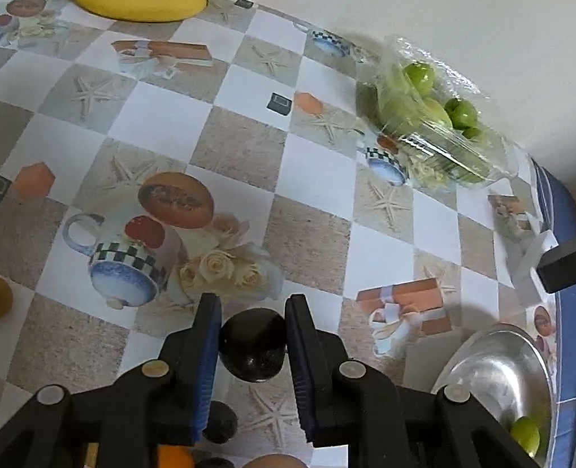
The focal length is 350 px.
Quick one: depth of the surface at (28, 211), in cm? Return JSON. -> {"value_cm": 18.3}
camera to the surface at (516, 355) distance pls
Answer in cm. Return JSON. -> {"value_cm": 28.3}
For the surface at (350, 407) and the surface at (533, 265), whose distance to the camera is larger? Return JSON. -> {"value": "surface at (533, 265)"}
